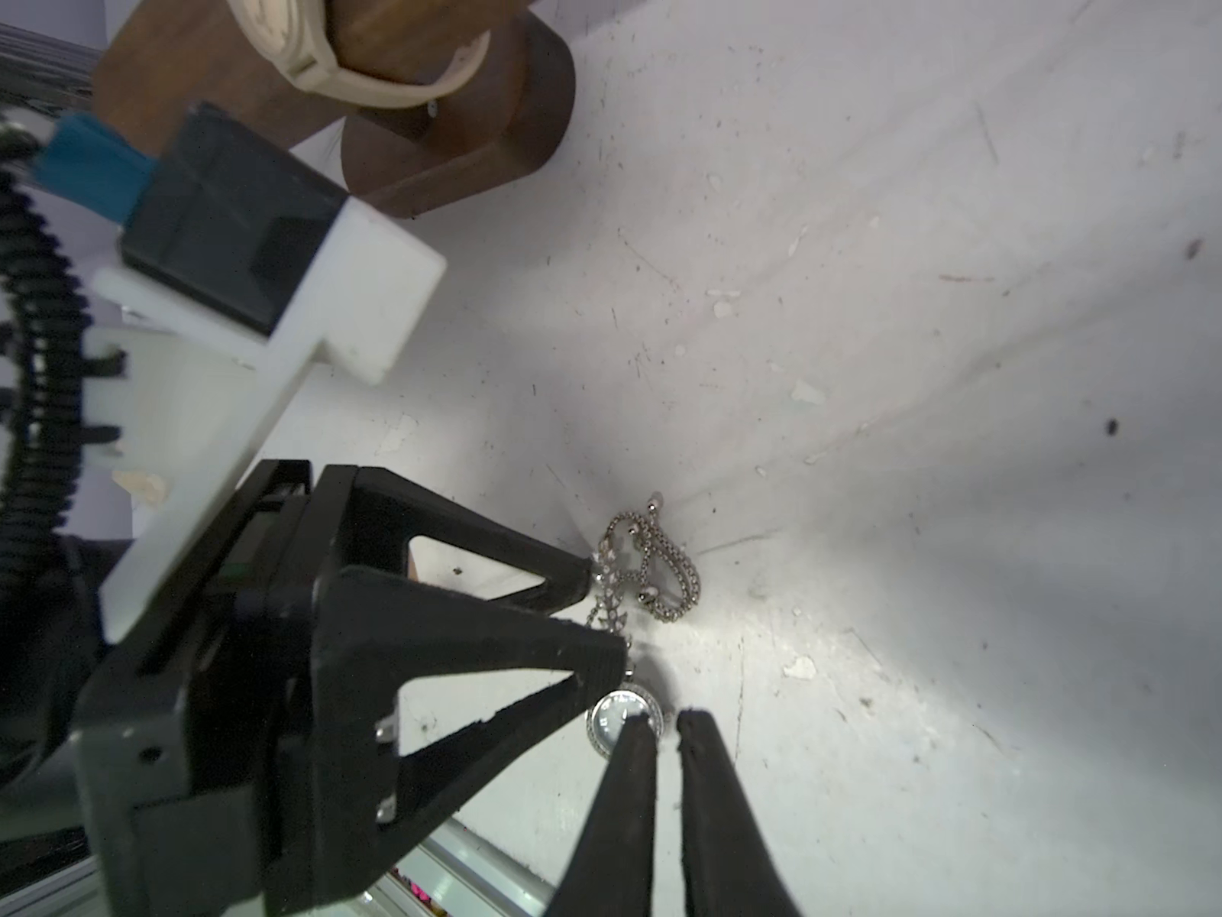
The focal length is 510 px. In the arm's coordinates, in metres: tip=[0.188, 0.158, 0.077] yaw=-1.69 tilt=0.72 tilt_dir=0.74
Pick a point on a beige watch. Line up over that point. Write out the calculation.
Beige watch: at (297, 36)
Spot straight below the gripper: (789, 631)
Offset right in the picture: about -0.089 m
Offset up in the picture: about 0.140 m
Picture right, in the arm's axes = (cos(yaw), sin(yaw)) = (cos(-1.69), sin(-1.69)) = (-0.119, -0.993)
Picture up, in the arm's axes = (-sin(yaw), cos(yaw)) = (0.993, -0.119)
Move = offset right * picture right + offset up * picture up = -0.089 * (-0.119, -0.993) + 0.140 * (0.993, -0.119) = (0.150, 0.072) m
New position = tip + move = (0.188, 0.158) + (0.150, 0.072) = (0.338, 0.230) m
Length of the move = sqrt(0.150^2 + 0.072^2) = 0.166 m
Lined up before moving (within 0.02 m)? 0.166 >= 0.02, so no
